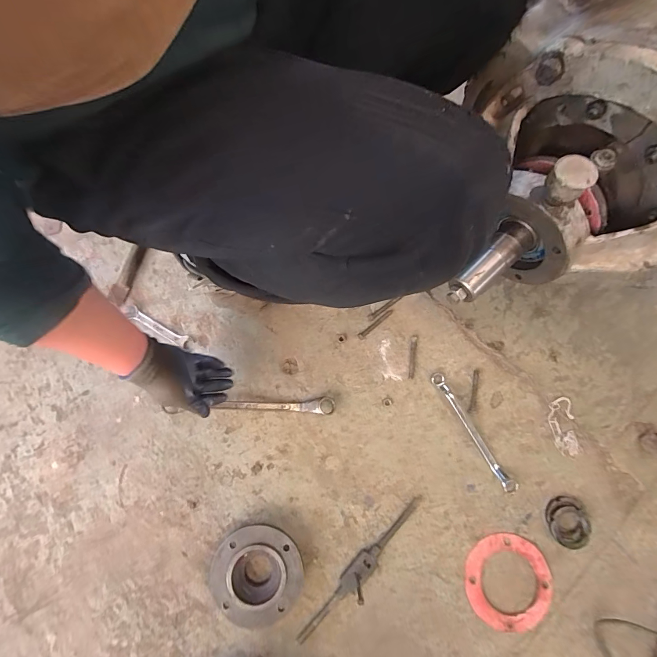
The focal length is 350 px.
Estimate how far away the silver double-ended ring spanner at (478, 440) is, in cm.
66.1
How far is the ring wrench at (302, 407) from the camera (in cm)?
66.1
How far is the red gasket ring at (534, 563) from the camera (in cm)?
61.5
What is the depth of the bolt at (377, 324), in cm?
70.7
